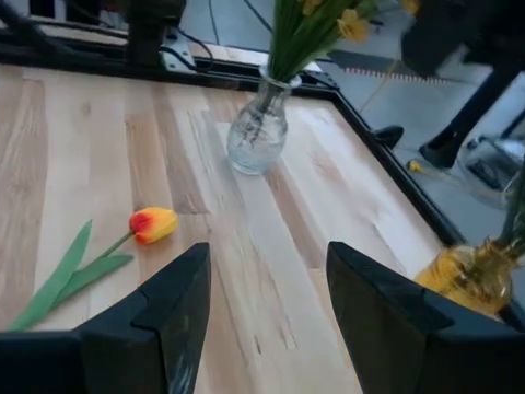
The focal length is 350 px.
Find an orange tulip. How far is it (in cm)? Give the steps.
Position in the image: (152, 220)
Endpoints: (134, 232), (174, 212)
Apparent size = √((174 - 134)² + (232 - 212)²) = 45 px
Real size ≈ 4.5 cm
Depth = focal length · real size / apparent size = 350 · 4.5 / 45 = 35.0 cm
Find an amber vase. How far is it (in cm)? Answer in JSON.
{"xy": [466, 275], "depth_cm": 30.3}
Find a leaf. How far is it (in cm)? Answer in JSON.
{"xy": [38, 306], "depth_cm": 28.2}
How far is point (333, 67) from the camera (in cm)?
326.7
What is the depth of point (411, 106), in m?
3.102
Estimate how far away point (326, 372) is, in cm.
31.1
